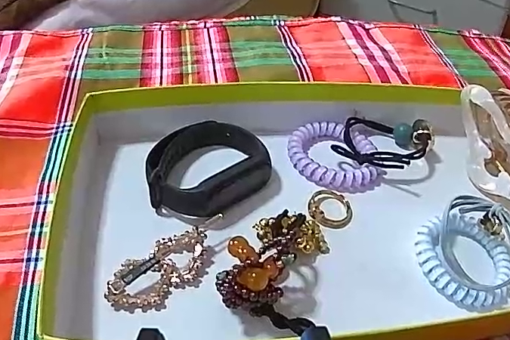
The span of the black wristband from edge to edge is 2.4 inches.
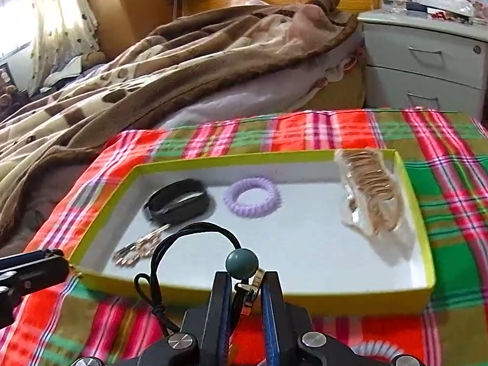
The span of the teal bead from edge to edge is 0.5 inches.
